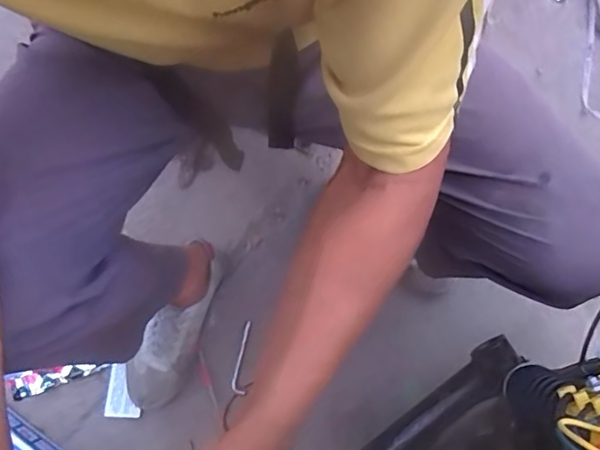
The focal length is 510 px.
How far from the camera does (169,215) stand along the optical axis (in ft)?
2.897

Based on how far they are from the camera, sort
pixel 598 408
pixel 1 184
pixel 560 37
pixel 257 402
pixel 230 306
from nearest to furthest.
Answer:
pixel 598 408 → pixel 257 402 → pixel 1 184 → pixel 230 306 → pixel 560 37

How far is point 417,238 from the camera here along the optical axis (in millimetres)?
349

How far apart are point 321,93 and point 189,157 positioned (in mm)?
425

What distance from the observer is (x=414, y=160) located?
13.01 inches

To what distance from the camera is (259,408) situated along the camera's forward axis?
0.340 m

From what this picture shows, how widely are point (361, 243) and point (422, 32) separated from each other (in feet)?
0.482

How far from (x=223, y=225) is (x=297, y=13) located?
0.580 m

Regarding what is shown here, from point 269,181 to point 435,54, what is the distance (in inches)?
25.47

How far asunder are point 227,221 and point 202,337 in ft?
0.661

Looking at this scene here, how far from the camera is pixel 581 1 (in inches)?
37.45

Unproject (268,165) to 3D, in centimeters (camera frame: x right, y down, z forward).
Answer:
(-5.6, -10.7, 90.9)

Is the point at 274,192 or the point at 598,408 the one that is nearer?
the point at 598,408

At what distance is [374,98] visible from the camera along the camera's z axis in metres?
0.284

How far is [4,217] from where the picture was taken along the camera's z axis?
15.80 inches

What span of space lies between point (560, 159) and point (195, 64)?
13.20 inches

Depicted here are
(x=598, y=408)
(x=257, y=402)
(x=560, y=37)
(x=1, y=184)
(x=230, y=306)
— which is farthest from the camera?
(x=560, y=37)

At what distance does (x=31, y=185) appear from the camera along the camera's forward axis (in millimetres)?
424

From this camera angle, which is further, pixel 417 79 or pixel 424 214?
pixel 424 214

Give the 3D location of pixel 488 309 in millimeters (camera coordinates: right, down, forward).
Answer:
(337, 152, 905)

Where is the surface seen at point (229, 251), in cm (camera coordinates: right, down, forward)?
(-11.9, 4.5, 86.0)

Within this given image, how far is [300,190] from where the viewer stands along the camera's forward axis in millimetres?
899
